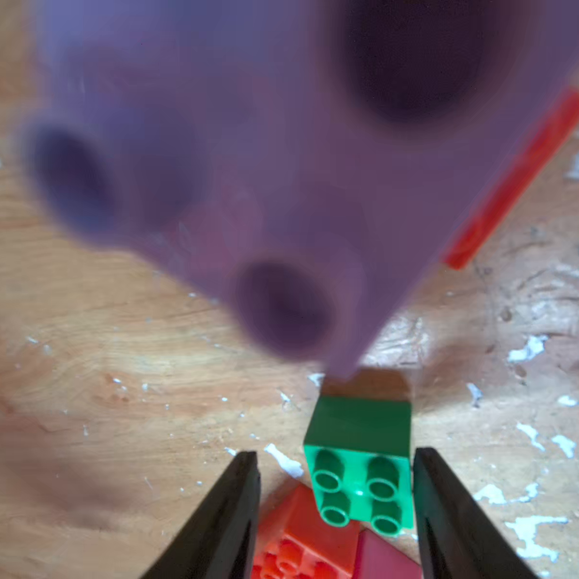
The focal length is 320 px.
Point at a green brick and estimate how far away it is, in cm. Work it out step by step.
Pixel: (356, 441)
Edges: (356, 398), (359, 520)
Size in pixels = √((359 - 356)² + (520 - 398)²) = 122 px
Physical size ≈ 4.0 cm
Distance from the camera = focal length × physical size / size in pixels = 320 × 4.0 / 122 = 10.5 cm
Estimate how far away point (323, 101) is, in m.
0.074
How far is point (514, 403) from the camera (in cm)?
9.8
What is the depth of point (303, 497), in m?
0.136
